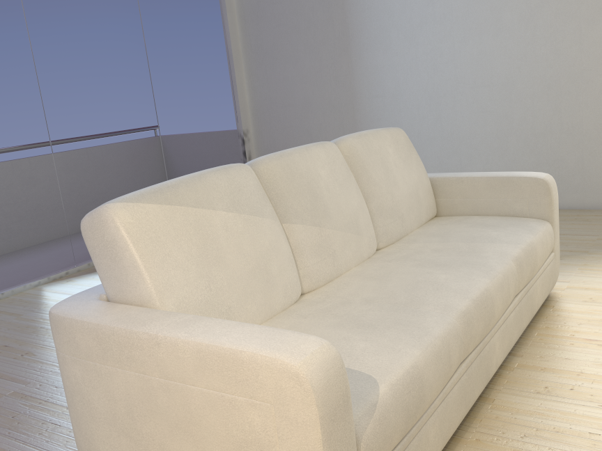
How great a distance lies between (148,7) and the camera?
4.91m

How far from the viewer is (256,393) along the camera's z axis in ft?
4.16

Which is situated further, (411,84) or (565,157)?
(411,84)

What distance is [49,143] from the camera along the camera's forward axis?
13.9 feet

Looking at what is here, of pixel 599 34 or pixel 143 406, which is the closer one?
pixel 143 406

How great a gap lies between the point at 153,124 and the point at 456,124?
241cm

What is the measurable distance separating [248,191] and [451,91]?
10.5 ft

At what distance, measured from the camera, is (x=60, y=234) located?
14.1ft

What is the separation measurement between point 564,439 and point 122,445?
1235 mm

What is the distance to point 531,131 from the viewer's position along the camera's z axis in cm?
453

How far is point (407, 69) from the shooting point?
4.94 m

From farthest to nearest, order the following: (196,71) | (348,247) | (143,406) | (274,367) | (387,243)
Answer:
(196,71) > (387,243) > (348,247) > (143,406) > (274,367)

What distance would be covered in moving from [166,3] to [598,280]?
12.7 ft

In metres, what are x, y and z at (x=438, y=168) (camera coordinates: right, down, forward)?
(1.12, -0.46, 5.00)

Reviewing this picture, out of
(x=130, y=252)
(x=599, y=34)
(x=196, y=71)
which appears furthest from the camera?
(x=196, y=71)

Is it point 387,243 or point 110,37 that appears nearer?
point 387,243

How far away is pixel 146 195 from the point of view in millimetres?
1728

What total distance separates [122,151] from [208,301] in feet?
10.8

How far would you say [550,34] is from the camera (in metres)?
4.30

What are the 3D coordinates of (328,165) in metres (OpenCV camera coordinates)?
(0.11, -0.24, 2.42)

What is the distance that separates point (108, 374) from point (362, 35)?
13.6ft

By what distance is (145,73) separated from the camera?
490cm

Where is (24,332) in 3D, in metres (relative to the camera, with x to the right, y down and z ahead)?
(-1.45, 0.56, 3.27)
